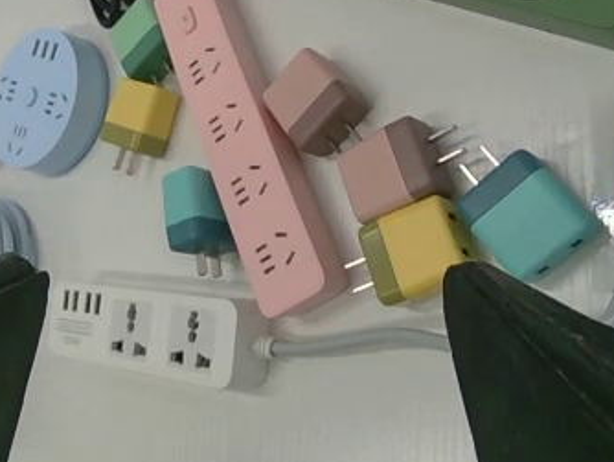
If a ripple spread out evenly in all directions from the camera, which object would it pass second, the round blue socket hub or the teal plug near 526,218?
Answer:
the round blue socket hub
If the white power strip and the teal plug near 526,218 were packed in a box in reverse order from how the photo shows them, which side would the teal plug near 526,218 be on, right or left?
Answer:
left
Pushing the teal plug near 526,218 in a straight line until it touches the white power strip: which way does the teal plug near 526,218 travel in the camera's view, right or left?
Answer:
left
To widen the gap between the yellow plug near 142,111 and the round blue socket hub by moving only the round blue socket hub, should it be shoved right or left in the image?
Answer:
left
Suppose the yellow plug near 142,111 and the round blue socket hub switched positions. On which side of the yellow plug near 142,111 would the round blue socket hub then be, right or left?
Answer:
right
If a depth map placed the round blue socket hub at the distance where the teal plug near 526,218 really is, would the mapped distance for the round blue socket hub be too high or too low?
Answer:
too low
